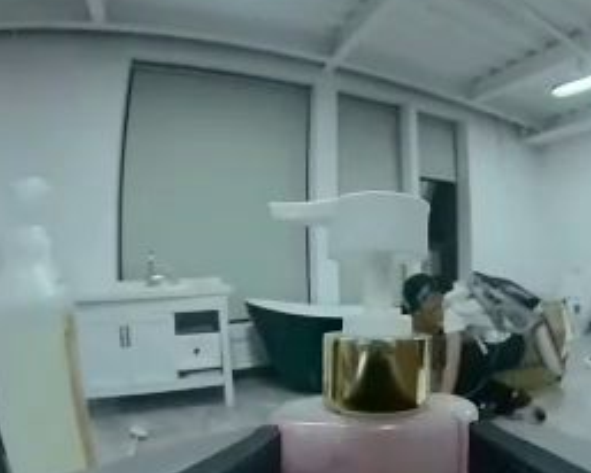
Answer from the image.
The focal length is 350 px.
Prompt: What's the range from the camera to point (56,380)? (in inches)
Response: The depth is 9.7 inches.

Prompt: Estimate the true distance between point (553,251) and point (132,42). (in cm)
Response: I'd say 538.5 centimeters.

